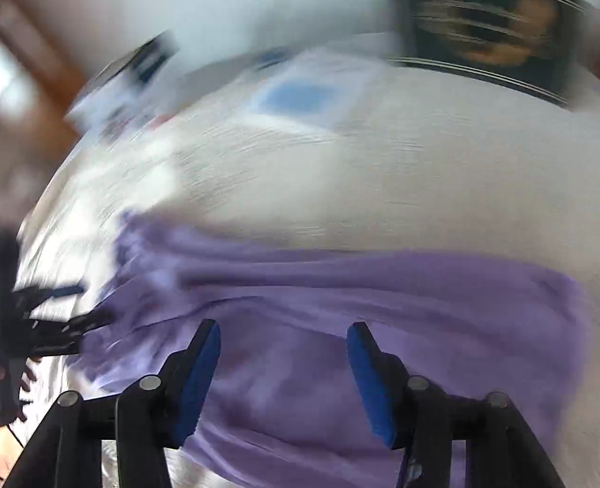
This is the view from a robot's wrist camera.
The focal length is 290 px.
### Between the surface at (487, 178) and the surface at (504, 300), which is further from where the shot was taken?
the surface at (487, 178)

### How far are the surface at (370, 163) and the surface at (372, 208) from each other in inches?
2.2 inches

### Tell me the distance between the surface at (353, 301) and the garment seen at (352, 311). (in inches)
0.3 inches

